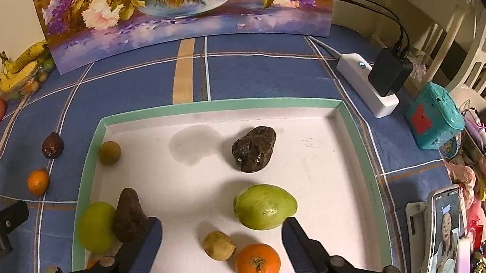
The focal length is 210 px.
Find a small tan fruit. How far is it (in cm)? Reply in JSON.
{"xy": [219, 245], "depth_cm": 15.3}
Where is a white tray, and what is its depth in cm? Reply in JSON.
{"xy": [349, 144], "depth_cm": 20.1}
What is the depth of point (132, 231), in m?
0.16
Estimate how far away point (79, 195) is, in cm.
17.1
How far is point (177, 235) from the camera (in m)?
0.18
